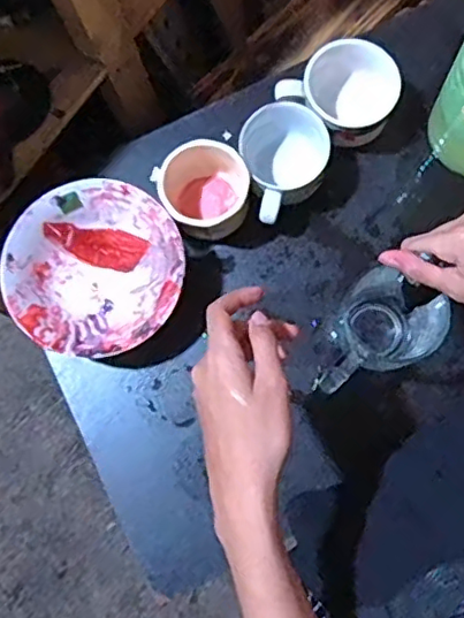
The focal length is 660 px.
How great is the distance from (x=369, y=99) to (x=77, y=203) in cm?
28.8

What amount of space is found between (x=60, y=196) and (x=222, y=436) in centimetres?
31.2

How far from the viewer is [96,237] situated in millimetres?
613

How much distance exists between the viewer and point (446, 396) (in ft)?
1.943

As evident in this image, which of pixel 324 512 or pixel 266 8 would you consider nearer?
pixel 324 512

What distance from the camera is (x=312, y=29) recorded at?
79.0 cm

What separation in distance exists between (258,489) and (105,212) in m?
0.334

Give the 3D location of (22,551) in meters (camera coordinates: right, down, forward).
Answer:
(-0.394, 0.456, 1.323)

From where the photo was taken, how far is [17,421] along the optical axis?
1370 mm

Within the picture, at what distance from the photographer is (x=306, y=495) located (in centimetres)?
56.7

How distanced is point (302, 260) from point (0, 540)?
3.223 ft

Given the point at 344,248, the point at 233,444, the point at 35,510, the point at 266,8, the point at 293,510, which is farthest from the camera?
the point at 35,510

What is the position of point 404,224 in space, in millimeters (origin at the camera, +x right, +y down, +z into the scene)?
(170, -83, 639)

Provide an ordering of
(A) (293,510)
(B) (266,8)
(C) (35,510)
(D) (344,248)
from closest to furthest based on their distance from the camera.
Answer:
(A) (293,510)
(D) (344,248)
(B) (266,8)
(C) (35,510)

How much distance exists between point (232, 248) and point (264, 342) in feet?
0.793

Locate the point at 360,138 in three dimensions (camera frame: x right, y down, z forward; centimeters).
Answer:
(12.2, -16.1, 60.9)

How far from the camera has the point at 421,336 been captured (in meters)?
0.599

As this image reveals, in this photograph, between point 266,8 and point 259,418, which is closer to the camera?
point 259,418

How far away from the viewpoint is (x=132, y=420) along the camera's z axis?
0.616 meters

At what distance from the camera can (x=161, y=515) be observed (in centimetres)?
60.0

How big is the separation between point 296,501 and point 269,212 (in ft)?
0.812

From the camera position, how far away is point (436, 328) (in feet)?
1.954
